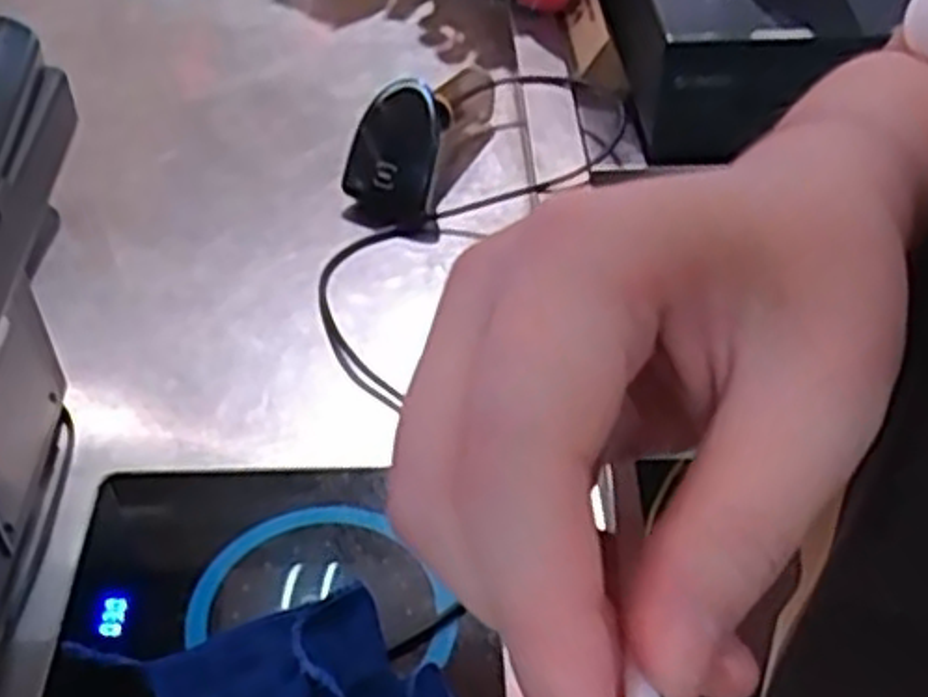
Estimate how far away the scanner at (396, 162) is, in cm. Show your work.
Edge pixels: (412, 79), (378, 227)
Physical size: about 11.1 cm
Size in the image = sqrt((412 - 378)^2 + (227 - 79)^2) = 152 px
Focal length: about 1060 px
Depth = focal length * physical size / size in the image = 1060 * 11.1 / 152 = 77.4 cm
